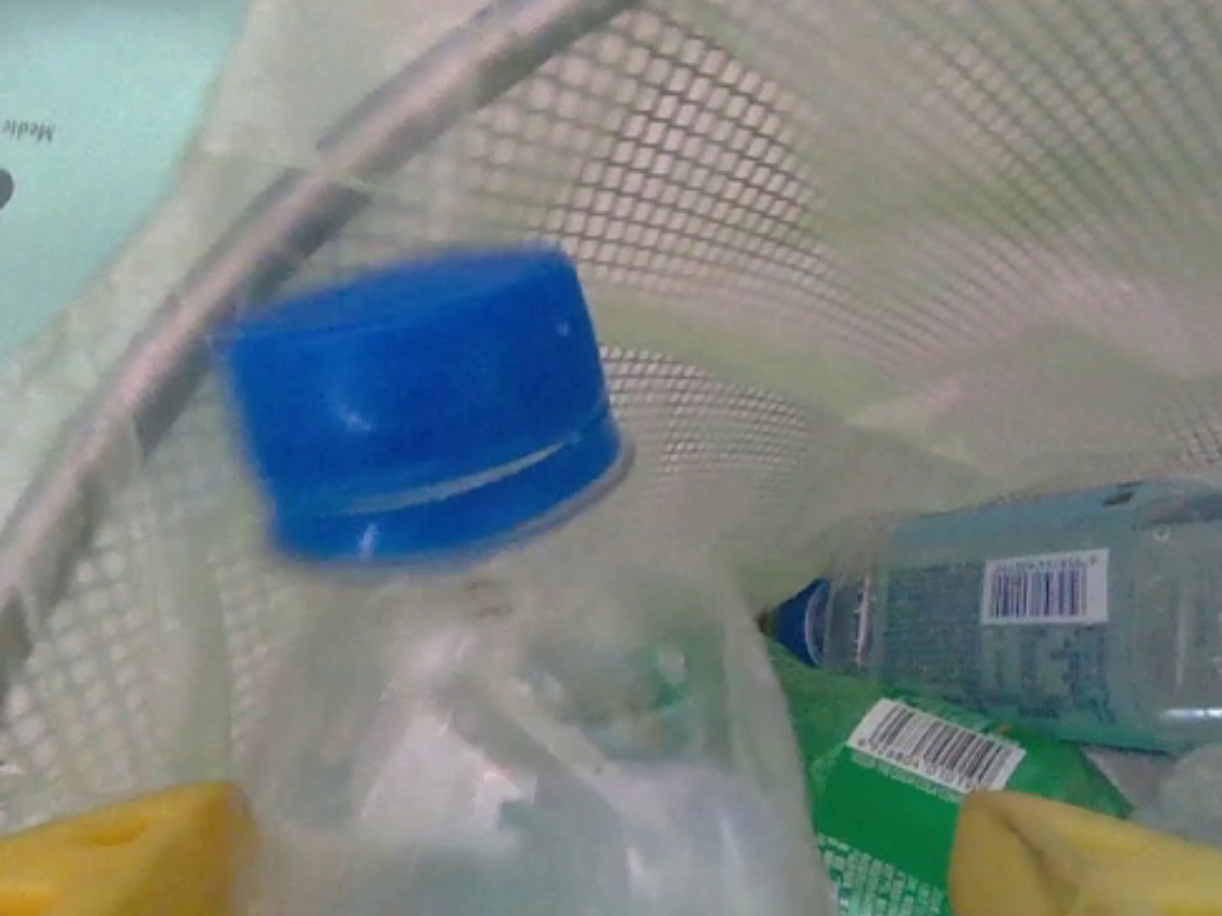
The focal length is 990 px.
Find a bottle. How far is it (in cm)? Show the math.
Location: (1175, 613)
Edges: (1081, 739), (1118, 486)
Size in the image = sqrt((1118 - 1081)**2 + (739 - 486)**2) = 256 px
Real size ~ 5.2 cm
Depth = focal length * real size / size in the image = 990 * 5.2 / 256 = 20.1 cm
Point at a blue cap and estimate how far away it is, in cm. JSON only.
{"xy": [422, 400], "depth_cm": 8.7}
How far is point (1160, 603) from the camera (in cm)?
18.9
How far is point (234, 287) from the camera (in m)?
0.089
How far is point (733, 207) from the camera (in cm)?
12.2
